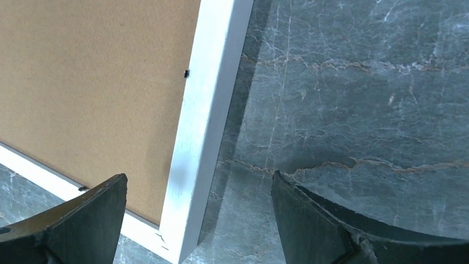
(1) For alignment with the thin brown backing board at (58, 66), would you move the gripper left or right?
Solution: left
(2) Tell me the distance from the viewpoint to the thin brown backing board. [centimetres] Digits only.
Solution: 20.2
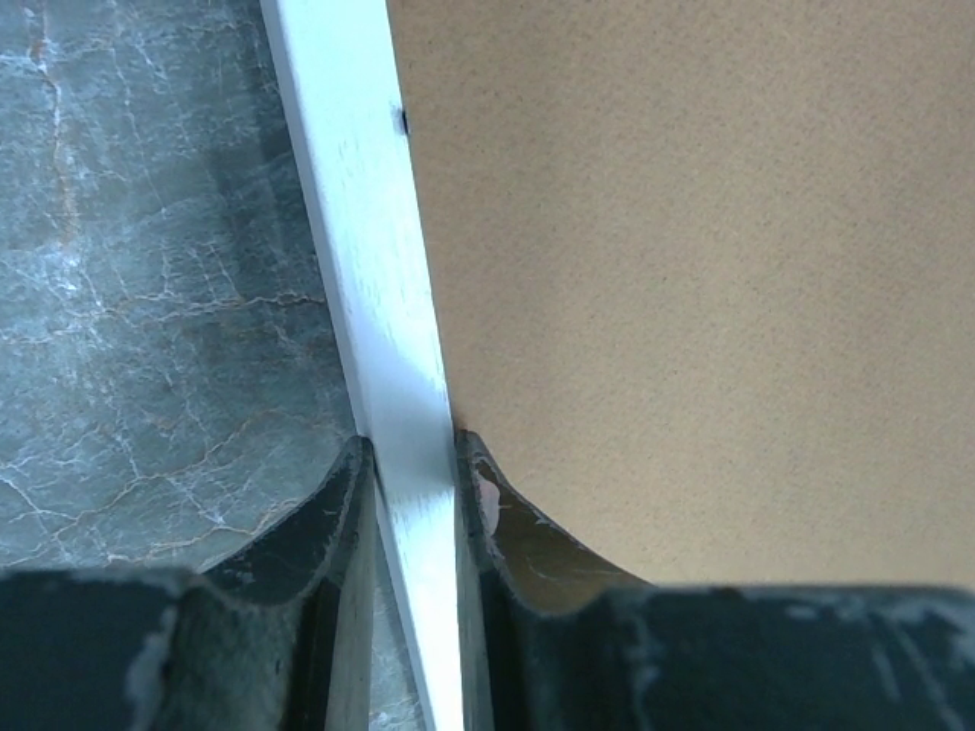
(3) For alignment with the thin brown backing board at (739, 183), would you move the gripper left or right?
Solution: right
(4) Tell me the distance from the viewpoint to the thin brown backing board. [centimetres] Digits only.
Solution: 15.5
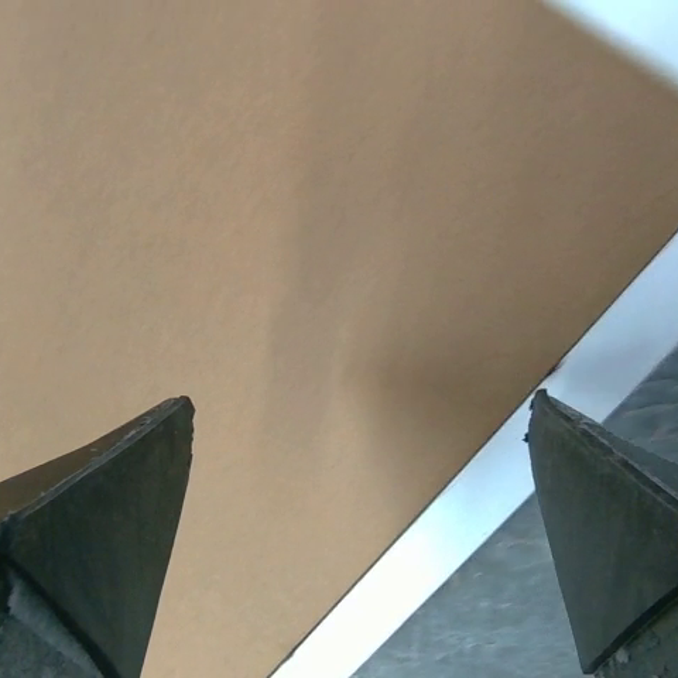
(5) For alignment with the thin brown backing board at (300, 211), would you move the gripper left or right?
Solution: left
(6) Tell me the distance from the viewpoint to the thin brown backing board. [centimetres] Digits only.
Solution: 20.0
